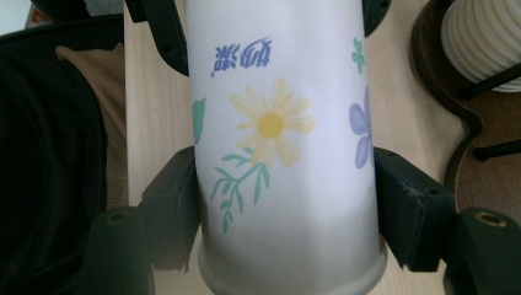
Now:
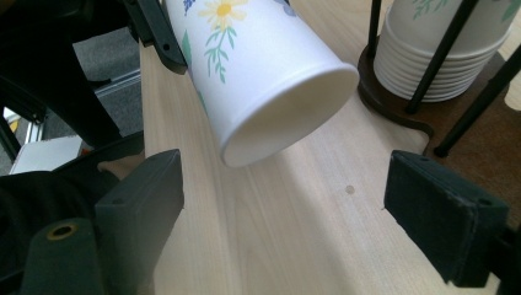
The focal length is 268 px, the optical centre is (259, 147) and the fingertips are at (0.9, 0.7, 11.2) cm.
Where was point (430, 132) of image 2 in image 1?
[477, 126]
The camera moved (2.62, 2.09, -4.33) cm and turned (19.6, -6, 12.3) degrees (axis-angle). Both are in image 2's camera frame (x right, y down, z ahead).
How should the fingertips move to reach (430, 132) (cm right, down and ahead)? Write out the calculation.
In image 1: (477, 126)
Lens distortion: small
Corrected for the turn = (477, 126) rotated by (-19.6, 6, -12.3) degrees = (528, 166)
Shift in x = 528 - 430 = 98 px
Pixels from centre = 528 - 259 = 269 px
Depth = (focal length × move right - pixels from centre × move ahead) / shift = (268 × 2.62 - 269 × (-4.33)) / 98 = (702.16 - (-1164.77)) / 98 = 1866.93 / 98 = 19.1 cm
Right of the camera = (x - centre x) × depth / focal length = (430 - 259) × 19.1 / 268 = 12.2 cm
Down from the camera = (y - centre y) × depth / focal length = (132 - 147) × 19.1 / 268 = -1.1 cm
From the fingertips = (right, down, depth) - fingertips = (12.2, -1.1, 19.1) - (0.9, 0.7, 11.2) = (11.3, -1.8, 7.9) cm
Between the fingers? no
